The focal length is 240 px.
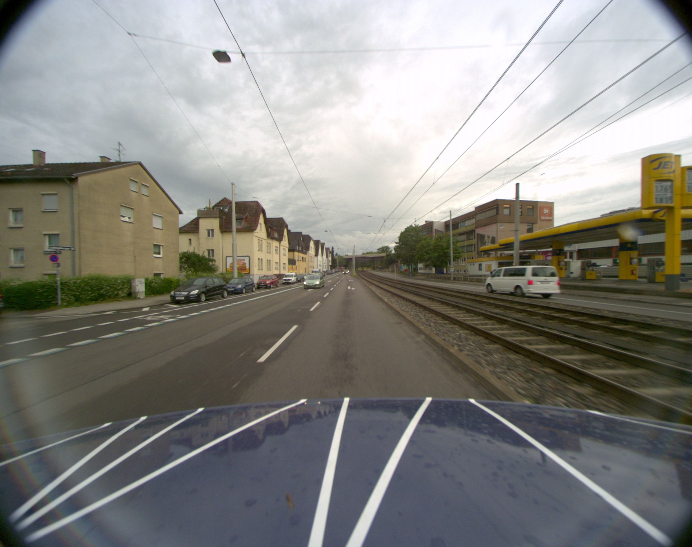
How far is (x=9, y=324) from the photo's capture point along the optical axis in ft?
32.6

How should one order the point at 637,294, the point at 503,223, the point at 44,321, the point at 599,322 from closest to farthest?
the point at 599,322 < the point at 44,321 < the point at 637,294 < the point at 503,223

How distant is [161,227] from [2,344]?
64.0ft

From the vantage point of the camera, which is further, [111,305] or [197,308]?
[111,305]

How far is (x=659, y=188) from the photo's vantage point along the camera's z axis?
14078 mm

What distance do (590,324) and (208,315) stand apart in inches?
557

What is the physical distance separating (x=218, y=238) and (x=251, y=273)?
7295mm

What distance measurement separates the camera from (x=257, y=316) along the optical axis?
33.3ft

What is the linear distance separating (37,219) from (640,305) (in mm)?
36963

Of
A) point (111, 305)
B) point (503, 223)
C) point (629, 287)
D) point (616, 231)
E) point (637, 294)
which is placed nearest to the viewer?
point (111, 305)

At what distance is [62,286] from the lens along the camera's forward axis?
41.1 ft

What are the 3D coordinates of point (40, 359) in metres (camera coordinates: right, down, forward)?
(-6.75, 1.84, 5.35)

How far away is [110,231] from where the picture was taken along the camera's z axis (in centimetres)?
1839

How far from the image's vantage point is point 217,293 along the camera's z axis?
55.2ft

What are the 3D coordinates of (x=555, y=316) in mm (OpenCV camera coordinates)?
(7922, 1522, 9262)

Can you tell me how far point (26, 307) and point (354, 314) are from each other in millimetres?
16752

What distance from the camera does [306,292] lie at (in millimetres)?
22099

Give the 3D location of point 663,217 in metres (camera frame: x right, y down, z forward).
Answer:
(21.86, -4.06, 16.80)

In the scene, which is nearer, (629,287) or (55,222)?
(55,222)

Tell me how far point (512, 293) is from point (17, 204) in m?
33.7

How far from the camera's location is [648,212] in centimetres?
1711

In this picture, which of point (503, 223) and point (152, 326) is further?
point (503, 223)

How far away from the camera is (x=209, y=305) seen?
14.4 metres
